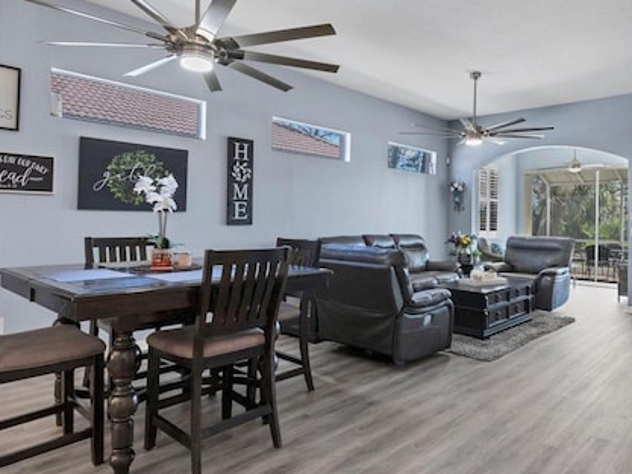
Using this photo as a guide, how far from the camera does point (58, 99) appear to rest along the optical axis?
4.18 m

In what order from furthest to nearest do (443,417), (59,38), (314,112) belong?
(314,112), (59,38), (443,417)

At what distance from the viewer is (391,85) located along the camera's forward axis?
637 centimetres

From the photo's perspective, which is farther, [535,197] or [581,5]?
[535,197]

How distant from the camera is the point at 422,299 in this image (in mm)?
3970

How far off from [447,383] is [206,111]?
3.59 m

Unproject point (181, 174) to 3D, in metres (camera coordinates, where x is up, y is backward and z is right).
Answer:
(0.63, -4.91, -1.32)

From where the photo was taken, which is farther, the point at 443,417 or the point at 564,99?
the point at 564,99

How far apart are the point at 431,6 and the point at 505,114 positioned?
4.54 m

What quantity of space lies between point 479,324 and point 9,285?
389cm

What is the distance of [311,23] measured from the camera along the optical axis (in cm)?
426

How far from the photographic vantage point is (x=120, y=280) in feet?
8.60

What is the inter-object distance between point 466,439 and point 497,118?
6464 millimetres

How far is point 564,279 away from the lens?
622cm

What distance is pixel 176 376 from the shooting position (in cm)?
393

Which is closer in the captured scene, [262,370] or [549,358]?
[262,370]

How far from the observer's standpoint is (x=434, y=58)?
16.7 feet

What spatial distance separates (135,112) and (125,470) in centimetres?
324

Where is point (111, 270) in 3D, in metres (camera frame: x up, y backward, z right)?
(-0.20, -3.08, -1.22)

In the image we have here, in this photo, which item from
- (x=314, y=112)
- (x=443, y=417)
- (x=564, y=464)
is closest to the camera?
(x=564, y=464)

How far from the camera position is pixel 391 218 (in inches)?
291

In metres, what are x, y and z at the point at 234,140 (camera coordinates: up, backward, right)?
(1.07, -5.28, -0.87)

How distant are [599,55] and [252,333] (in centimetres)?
462
